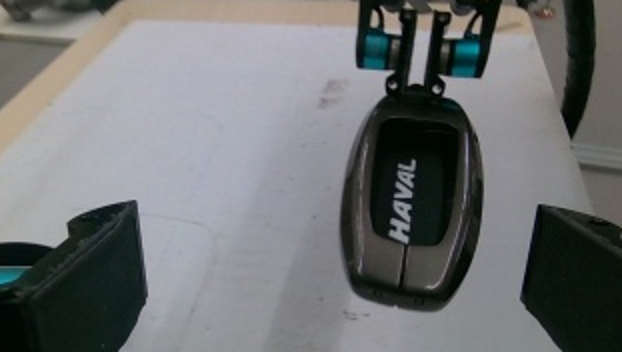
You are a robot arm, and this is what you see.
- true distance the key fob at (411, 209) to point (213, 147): 11 inches
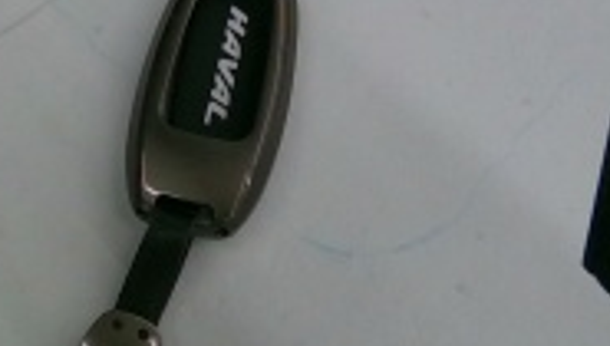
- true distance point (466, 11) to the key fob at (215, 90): 4 inches
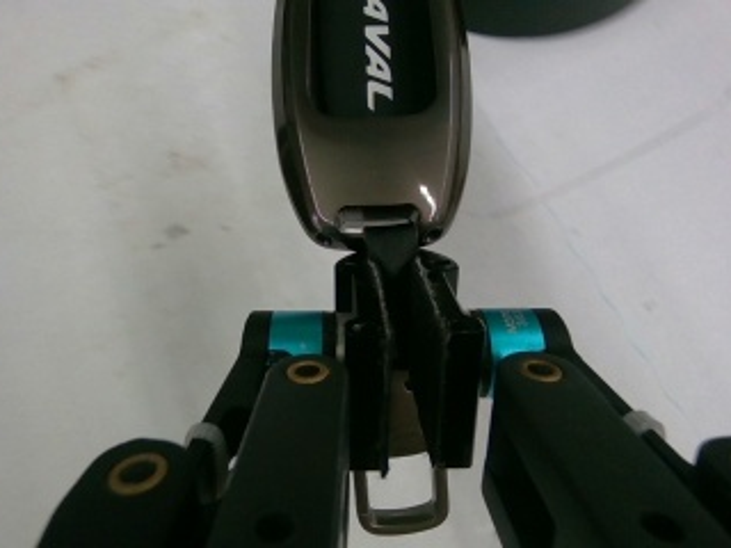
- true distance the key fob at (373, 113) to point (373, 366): 2 inches
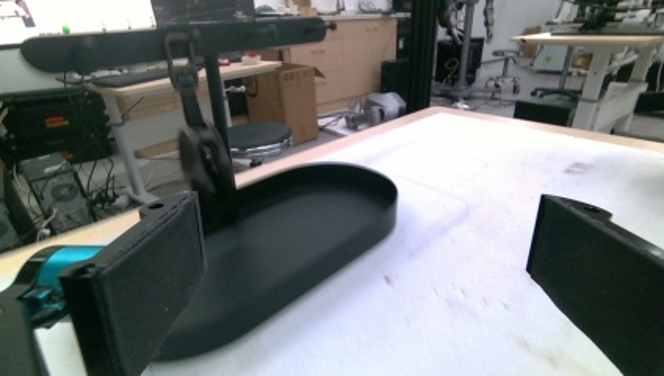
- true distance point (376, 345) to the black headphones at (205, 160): 9 inches
